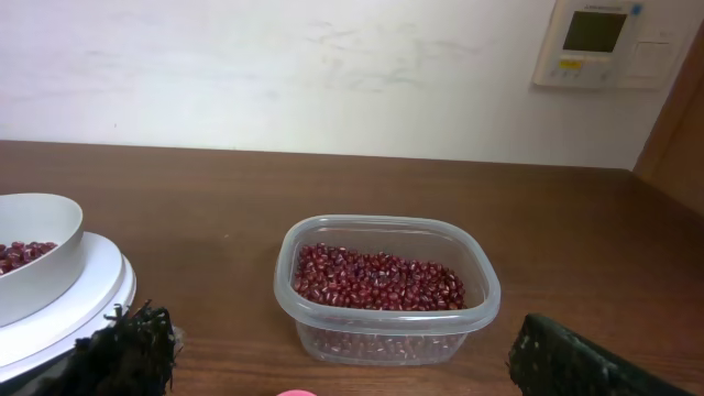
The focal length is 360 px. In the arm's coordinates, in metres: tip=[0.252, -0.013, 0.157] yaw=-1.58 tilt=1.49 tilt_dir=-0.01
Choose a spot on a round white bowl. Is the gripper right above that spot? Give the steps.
Round white bowl: at (40, 216)
Going straight down, the gripper lands: below the image
Error right in the image ≈ -0.258 m
Error up in the image ≈ 0.184 m
Image right, in the arm's axes = (cos(yaw), sin(yaw)) = (cos(-1.58), sin(-1.58)) = (-0.009, -1.000)
Image up, in the arm's axes = (-sin(yaw), cos(yaw)) = (1.000, -0.009)
Move = error right * image right + error up * image up = -0.258 * (-0.009, -1.000) + 0.184 * (1.000, -0.009) = (0.186, 0.256) m
Target = tip + move = (0.252, -0.013) + (0.186, 0.256) = (0.438, 0.243) m
Length of the move = sqrt(0.186^2 + 0.256^2) = 0.316 m
Lined up (within 0.02 m)? 0.316 >= 0.02, so no
